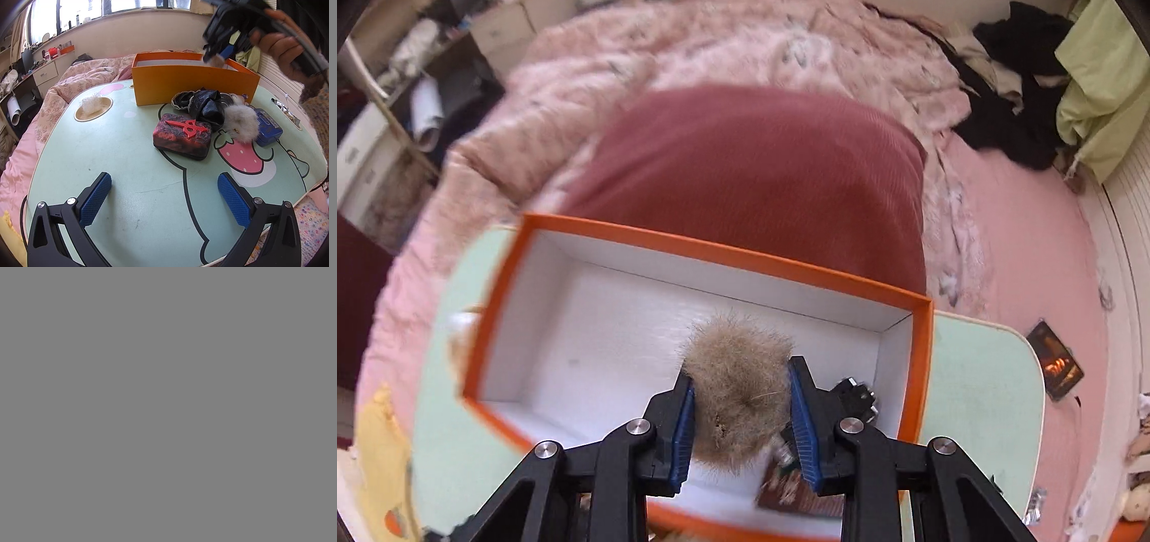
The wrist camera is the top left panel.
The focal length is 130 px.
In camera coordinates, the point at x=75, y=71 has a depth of 62.2 cm.
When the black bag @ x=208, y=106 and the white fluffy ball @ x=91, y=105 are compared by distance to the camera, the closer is the black bag.
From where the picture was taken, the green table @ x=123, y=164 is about 12.6 cm away.
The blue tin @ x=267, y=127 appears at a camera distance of 13.8 cm.
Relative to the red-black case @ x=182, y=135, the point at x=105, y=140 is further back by 3.0 cm.
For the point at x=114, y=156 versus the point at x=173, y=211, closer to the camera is the point at x=173, y=211.
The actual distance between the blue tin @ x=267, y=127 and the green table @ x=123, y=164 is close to 19.7 cm.
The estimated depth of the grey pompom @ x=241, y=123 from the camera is 13.5 cm.
